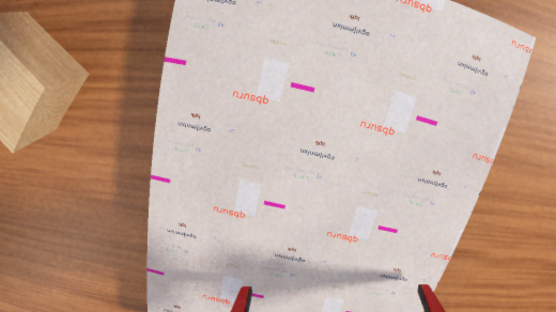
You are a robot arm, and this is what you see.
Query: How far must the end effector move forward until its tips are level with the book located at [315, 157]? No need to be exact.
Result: Roughly 0.01 m.
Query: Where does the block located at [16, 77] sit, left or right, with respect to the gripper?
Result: Left.
